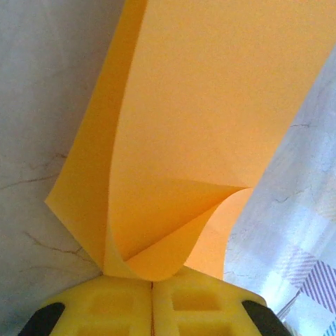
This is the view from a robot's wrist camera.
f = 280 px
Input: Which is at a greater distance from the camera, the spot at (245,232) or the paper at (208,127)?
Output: The spot at (245,232), I'd say.
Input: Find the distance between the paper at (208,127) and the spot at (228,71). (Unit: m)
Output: About 0.016 m.
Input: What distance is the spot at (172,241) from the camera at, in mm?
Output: Around 84 mm.
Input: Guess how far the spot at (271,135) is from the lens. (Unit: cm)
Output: Its depth is about 11.7 cm.
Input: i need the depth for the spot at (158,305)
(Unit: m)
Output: 0.061 m from the camera.
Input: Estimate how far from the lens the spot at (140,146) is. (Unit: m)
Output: That's 0.064 m.
